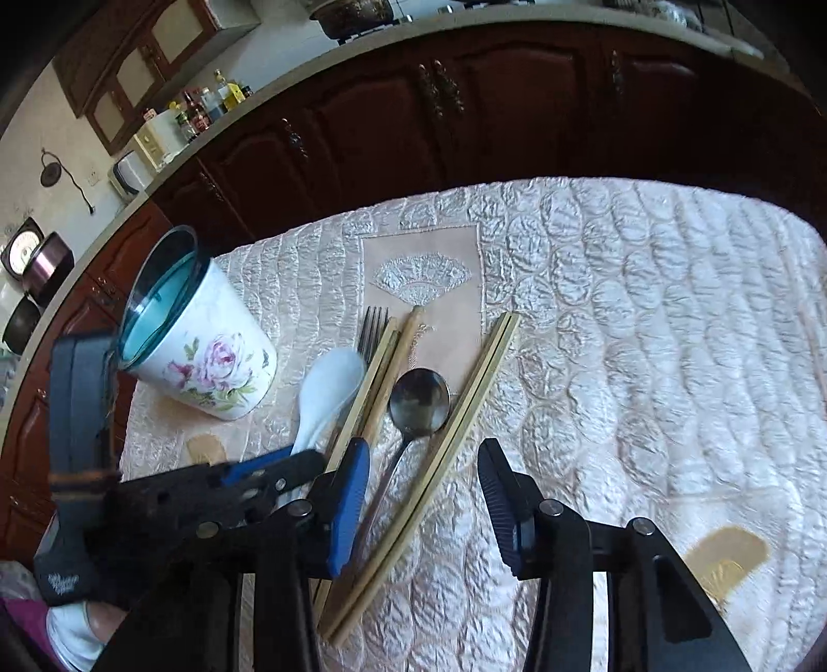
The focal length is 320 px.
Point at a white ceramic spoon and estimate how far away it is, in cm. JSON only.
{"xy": [334, 376], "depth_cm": 23.5}
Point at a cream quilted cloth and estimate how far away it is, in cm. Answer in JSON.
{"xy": [659, 386], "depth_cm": 15.1}
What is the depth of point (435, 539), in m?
0.152
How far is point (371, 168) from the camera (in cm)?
74.8
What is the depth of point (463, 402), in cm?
18.8
